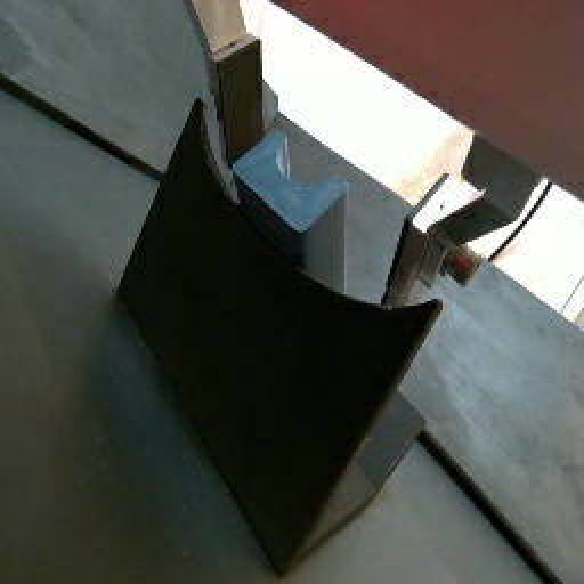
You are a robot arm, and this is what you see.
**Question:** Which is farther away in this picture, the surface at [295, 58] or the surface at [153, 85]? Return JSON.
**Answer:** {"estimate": "surface at [295, 58]"}

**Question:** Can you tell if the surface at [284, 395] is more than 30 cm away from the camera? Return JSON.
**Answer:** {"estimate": false}

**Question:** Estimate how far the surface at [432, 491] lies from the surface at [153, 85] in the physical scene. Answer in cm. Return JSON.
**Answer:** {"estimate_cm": 38.9}

